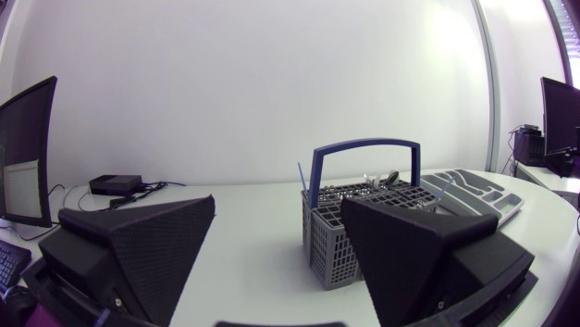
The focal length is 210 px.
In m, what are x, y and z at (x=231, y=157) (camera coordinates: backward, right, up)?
(-0.779, -0.222, 0.023)

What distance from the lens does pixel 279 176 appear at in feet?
2.688

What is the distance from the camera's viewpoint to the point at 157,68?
65.8 centimetres

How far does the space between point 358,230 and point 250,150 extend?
724 millimetres

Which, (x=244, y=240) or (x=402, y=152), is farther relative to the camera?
(x=402, y=152)

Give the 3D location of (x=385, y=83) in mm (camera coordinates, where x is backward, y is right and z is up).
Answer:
(-788, 413, 333)

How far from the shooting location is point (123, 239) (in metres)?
0.040

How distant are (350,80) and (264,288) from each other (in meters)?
0.766

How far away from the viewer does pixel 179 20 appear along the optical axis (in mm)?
623

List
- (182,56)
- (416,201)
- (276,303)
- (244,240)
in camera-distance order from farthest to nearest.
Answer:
(182,56)
(244,240)
(416,201)
(276,303)

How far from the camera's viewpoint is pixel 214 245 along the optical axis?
398 millimetres

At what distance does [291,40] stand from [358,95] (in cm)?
34.5

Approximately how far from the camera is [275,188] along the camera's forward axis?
74.7 cm

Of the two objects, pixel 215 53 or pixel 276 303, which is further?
pixel 215 53

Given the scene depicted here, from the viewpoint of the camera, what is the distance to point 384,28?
0.730 m

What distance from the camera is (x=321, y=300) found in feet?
0.849

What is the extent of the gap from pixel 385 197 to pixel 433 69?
2.965 feet

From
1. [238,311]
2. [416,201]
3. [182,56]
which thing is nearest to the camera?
[238,311]

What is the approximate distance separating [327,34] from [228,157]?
24.68 inches

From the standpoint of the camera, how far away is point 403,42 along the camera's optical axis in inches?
29.67

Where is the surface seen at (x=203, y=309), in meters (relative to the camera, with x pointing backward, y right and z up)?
(-0.229, -0.120, -0.213)

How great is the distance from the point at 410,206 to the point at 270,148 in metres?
0.581
